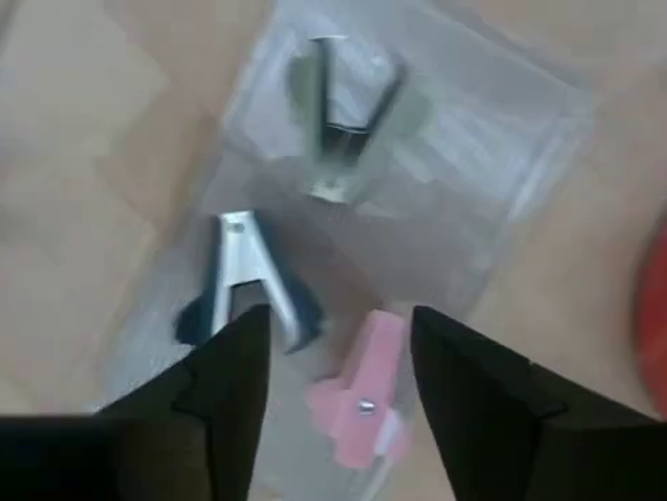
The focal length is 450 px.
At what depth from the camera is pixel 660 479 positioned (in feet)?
0.143

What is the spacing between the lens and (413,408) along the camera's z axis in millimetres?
189

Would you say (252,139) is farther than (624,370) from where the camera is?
No

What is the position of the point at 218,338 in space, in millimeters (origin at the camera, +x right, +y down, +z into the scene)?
(-22, 16, 83)

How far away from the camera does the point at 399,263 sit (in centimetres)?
18.1

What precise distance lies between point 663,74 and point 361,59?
0.375 ft

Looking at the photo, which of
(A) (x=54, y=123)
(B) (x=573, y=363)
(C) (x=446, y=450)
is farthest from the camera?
(B) (x=573, y=363)

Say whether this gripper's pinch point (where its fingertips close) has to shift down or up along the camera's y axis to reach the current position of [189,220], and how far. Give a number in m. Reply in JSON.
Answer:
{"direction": "up", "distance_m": 0.030}

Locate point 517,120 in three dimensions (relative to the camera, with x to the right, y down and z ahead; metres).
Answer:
(0.070, -0.050, 0.177)

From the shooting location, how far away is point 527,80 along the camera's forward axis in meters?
0.175

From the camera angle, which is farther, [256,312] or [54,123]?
[54,123]

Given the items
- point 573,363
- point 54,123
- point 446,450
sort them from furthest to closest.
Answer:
1. point 573,363
2. point 54,123
3. point 446,450

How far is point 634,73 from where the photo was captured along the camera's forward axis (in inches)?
6.97

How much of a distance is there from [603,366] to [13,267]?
245 mm

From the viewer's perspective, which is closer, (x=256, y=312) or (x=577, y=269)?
(x=256, y=312)

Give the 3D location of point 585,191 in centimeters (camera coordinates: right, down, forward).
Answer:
(9.8, -2.3, 18.2)

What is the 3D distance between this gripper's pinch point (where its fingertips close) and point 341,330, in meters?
0.075

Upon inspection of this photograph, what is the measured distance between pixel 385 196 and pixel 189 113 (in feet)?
0.269

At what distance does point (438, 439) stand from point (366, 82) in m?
0.129

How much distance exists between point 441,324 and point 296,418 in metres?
0.114

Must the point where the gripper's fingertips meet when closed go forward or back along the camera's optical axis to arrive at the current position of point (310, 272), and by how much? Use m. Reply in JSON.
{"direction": "forward", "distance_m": 0.070}

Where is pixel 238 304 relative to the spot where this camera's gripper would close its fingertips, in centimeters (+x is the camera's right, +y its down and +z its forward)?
(-3.9, 0.2, 5.9)

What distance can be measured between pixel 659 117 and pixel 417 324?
14.7 centimetres

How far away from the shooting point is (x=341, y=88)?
0.562 feet

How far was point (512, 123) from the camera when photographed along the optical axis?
0.177 m

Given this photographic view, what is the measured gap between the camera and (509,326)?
0.613 ft

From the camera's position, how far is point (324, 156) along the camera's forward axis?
0.570 ft
